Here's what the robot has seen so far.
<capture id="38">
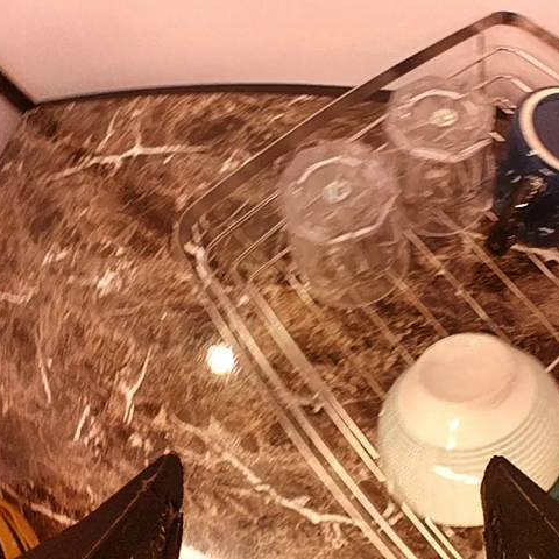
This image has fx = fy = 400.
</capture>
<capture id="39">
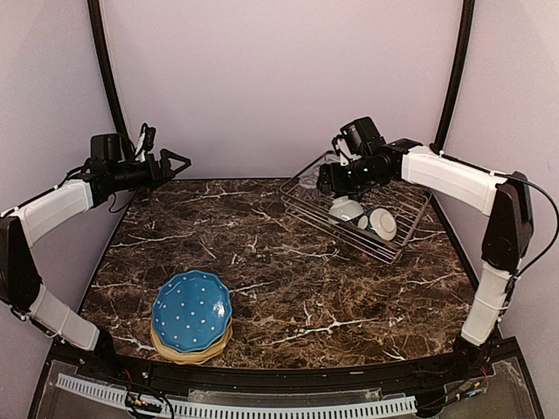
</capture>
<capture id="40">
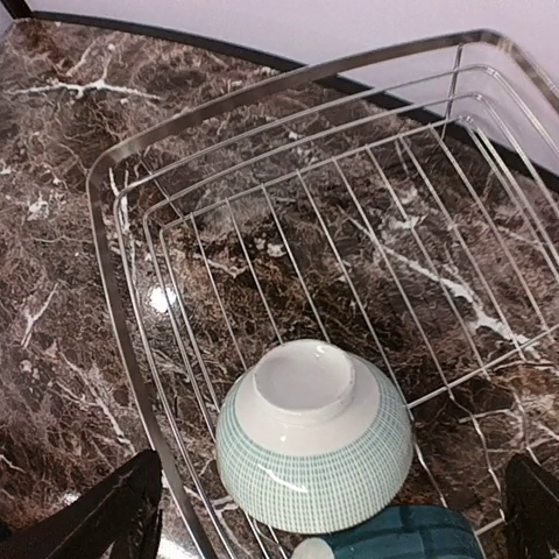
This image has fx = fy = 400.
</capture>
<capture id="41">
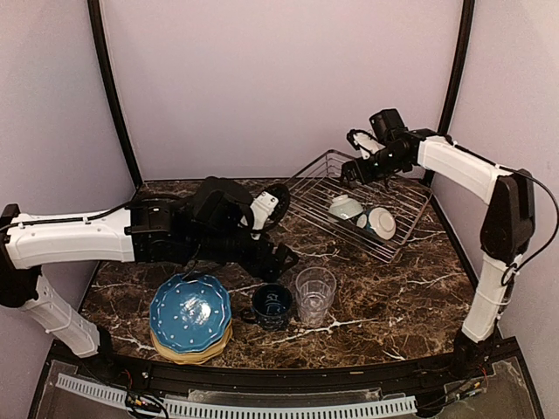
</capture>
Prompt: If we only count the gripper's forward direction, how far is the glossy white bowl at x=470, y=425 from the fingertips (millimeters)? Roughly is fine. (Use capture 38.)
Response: Around 56 millimetres to go.

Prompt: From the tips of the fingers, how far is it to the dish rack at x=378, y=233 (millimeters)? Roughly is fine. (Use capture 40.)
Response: Around 241 millimetres, I'd say.

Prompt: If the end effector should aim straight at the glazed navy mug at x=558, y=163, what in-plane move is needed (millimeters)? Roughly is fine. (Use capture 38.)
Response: 129 millimetres to the right and 63 millimetres up, then it's aligned.

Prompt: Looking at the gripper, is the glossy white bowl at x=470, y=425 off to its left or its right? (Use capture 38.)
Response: Should be right.

